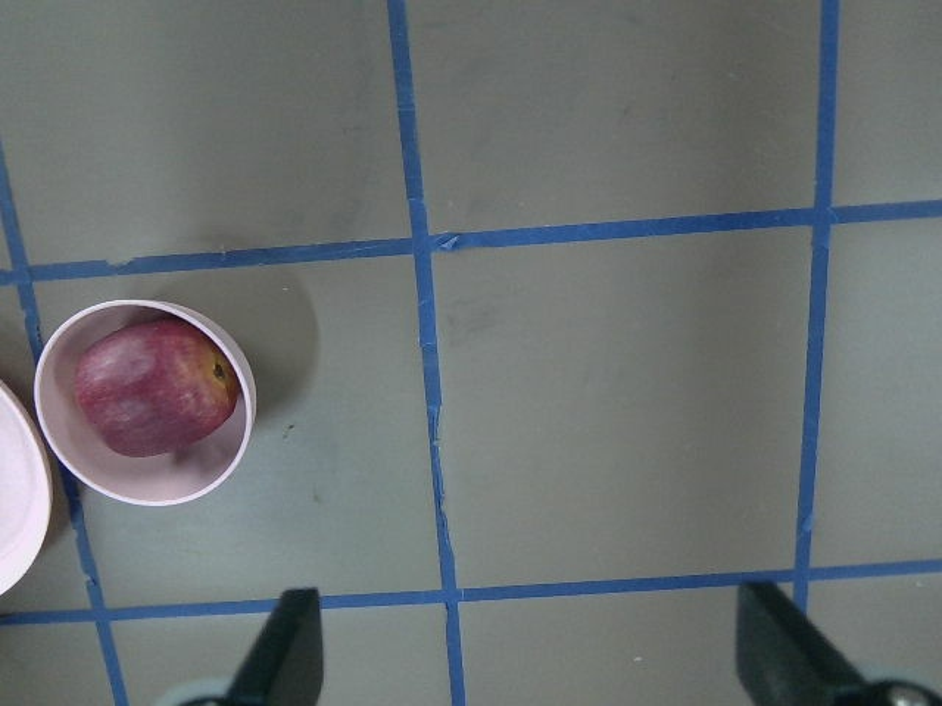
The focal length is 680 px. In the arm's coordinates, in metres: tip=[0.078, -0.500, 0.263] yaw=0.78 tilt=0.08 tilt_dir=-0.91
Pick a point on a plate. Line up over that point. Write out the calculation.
Plate: at (24, 462)
Spot straight below the gripper: (500, 367)
Gap right in the picture ~ -0.309 m
Gap up in the picture ~ -0.057 m
Picture right, in the arm's axes = (cos(yaw), sin(yaw)) = (cos(0.78), sin(0.78)) = (0.711, 0.703)
Picture up, in the arm's axes = (-sin(yaw), cos(yaw)) = (-0.703, 0.711)
Move = gap right * picture right + gap up * picture up = -0.309 * (0.711, 0.703) + (-0.057) * (-0.703, 0.711) = (-0.180, -0.258) m
Goal = tip + move = (0.078, -0.500) + (-0.180, -0.258) = (-0.102, -0.758) m
Distance to move = sqrt((-0.180)**2 + (-0.258)**2) = 0.315 m
Lined up to begin with (within 0.02 m)? 0.315 >= 0.02, so no
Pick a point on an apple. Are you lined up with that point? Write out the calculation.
Apple: at (155, 383)
Spot straight below the gripper: (500, 367)
Gap right in the picture ~ -0.183 m
Gap up in the picture ~ 0.010 m (measured parallel to the ground, though from here the point appears below the landing spot)
Picture right, in the arm's axes = (cos(yaw), sin(yaw)) = (cos(0.78), sin(0.78)) = (0.711, 0.703)
Picture up, in the arm's axes = (-sin(yaw), cos(yaw)) = (-0.703, 0.711)
Move = gap right * picture right + gap up * picture up = -0.183 * (0.711, 0.703) + 0.010 * (-0.703, 0.711) = (-0.137, -0.122) m
Goal = tip + move = (0.078, -0.500) + (-0.137, -0.122) = (-0.059, -0.622) m
Distance to move = sqrt((-0.137)**2 + (-0.122)**2) = 0.183 m
Lined up (within 0.02 m)? 0.183 >= 0.02, so no
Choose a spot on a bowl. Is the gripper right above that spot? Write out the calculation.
Bowl: at (181, 477)
Spot straight below the gripper: (500, 367)
Gap right in the picture ~ -0.191 m
Gap up in the picture ~ -0.055 m
Picture right, in the arm's axes = (cos(yaw), sin(yaw)) = (cos(0.78), sin(0.78)) = (0.711, 0.703)
Picture up, in the arm's axes = (-sin(yaw), cos(yaw)) = (-0.703, 0.711)
Move = gap right * picture right + gap up * picture up = -0.191 * (0.711, 0.703) + (-0.055) * (-0.703, 0.711) = (-0.097, -0.173) m
Goal = tip + move = (0.078, -0.500) + (-0.097, -0.173) = (-0.019, -0.673) m
Distance to move = sqrt((-0.097)**2 + (-0.173)**2) = 0.198 m
Lined up (within 0.02 m)? 0.198 >= 0.02, so no
